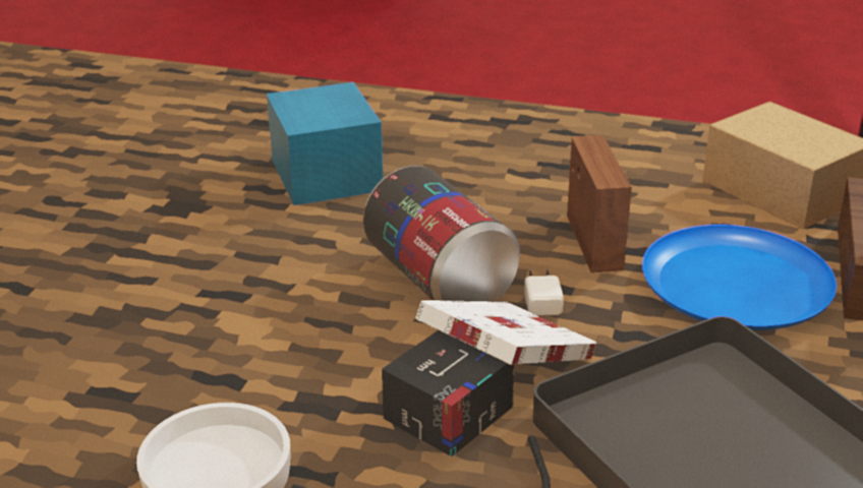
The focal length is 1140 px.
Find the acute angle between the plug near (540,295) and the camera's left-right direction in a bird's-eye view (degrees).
88
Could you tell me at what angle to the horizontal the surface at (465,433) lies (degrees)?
90
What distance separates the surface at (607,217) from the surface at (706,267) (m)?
0.091
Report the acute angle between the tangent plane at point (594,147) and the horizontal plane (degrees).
0
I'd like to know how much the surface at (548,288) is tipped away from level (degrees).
0
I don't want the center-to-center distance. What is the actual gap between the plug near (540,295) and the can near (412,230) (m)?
0.010
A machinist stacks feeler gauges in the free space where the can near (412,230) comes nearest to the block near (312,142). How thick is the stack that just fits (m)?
0.093
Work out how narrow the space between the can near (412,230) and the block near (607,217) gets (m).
0.067
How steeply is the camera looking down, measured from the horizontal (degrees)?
31
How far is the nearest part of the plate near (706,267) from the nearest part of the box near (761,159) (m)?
0.043
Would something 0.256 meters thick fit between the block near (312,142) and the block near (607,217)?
no
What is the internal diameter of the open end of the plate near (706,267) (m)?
0.137
